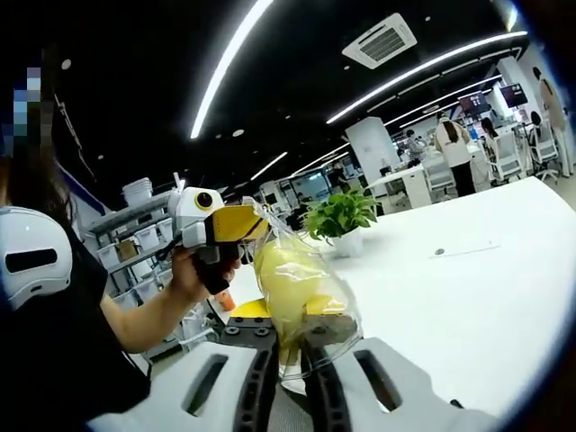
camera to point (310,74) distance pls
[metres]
About 2.32 metres.

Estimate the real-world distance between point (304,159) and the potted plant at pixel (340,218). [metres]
About 5.49 metres.

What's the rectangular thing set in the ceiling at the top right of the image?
It's a white ceiling air-conditioning vent unit.

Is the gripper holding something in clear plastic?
Yes, a clear bag with something pale yellow in it.

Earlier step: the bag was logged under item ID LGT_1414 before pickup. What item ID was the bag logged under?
The bag was logged under LGT_1414.

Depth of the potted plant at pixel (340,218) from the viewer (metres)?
About 0.79 metres.

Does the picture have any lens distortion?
Yes, it has a strong wide-angle fisheye look with dark, curved corners.

